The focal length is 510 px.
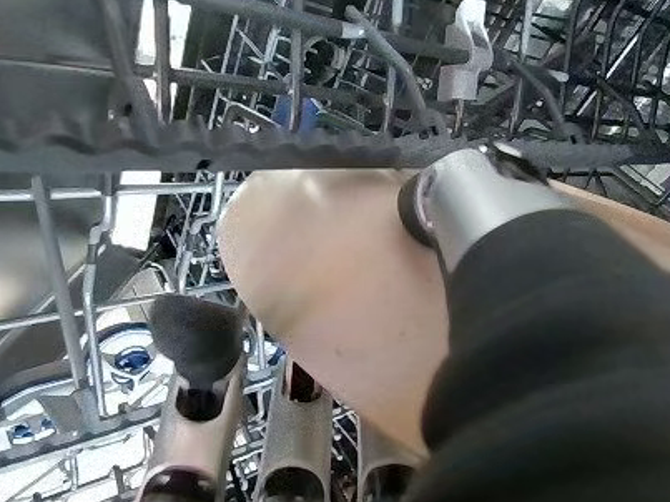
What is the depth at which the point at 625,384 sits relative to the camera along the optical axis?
0.157 feet

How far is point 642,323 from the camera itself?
0.051 meters

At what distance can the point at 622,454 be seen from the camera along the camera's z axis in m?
0.045

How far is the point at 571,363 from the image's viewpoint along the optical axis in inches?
2.04

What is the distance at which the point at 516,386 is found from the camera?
5.4cm

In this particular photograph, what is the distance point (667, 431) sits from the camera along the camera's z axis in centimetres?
4.4

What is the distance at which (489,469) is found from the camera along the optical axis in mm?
50
